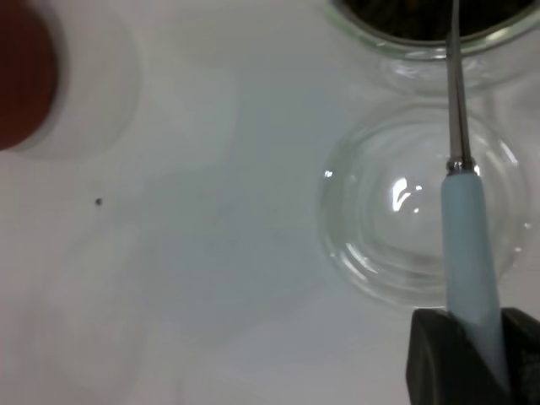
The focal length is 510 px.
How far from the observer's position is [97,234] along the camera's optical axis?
0.971 ft

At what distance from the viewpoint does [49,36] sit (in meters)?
0.291

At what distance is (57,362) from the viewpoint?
0.319 m

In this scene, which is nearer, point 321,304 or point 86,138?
point 321,304

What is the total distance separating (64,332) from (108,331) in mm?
33

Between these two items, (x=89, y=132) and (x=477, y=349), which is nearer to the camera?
(x=477, y=349)

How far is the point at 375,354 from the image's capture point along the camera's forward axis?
0.790ft

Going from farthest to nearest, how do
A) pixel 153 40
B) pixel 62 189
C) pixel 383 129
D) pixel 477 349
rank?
1. pixel 62 189
2. pixel 153 40
3. pixel 383 129
4. pixel 477 349

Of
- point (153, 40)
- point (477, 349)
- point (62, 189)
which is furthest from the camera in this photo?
point (62, 189)

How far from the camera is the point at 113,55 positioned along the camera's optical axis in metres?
0.278

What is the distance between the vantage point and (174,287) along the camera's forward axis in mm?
280

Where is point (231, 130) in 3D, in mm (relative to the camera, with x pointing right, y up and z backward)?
(-17, 39, -256)

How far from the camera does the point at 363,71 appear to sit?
22.9 cm

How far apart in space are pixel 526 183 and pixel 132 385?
0.231m

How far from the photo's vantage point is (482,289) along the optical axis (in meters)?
0.109

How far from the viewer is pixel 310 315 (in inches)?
9.88

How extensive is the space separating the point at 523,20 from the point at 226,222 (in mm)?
161

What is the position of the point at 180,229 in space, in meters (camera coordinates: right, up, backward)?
(-0.046, -0.012, -0.274)

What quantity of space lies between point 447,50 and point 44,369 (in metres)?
0.294

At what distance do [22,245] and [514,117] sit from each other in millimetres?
280

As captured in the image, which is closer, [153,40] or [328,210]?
[328,210]

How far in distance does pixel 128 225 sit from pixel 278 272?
0.301 feet

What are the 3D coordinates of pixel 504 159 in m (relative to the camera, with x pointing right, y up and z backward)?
(0.097, 0.020, -0.211)
